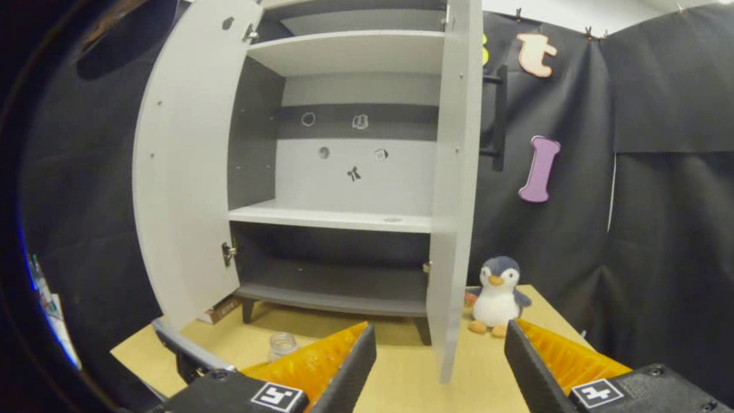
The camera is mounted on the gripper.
the surface at (618, 328) z distance from camera:
693 mm
the surface at (583, 234) to the surface at (373, 205) dist:
911 mm
the surface at (599, 101) z-depth:
800 mm
camera range to the surface at (373, 205):
848 mm
spatial distance the surface at (276, 253) to the surface at (618, 328):
1434 mm
the surface at (583, 234) distance to camera:
914 mm
